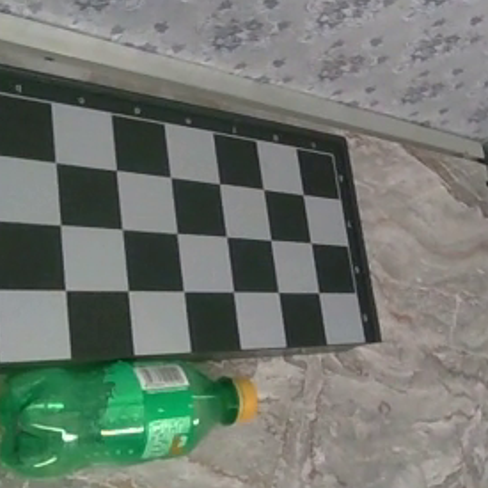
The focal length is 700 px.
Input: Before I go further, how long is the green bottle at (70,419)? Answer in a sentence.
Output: That's around 6.2 inches.
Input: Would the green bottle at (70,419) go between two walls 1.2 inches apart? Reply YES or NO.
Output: NO
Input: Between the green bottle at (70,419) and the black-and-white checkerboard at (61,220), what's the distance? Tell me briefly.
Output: Best guess: 4.7 inches.
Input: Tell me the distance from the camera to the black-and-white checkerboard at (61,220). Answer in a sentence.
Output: The camera is 16.2 inches from the black-and-white checkerboard at (61,220).
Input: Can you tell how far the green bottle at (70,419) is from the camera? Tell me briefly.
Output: Close to 14.6 inches.
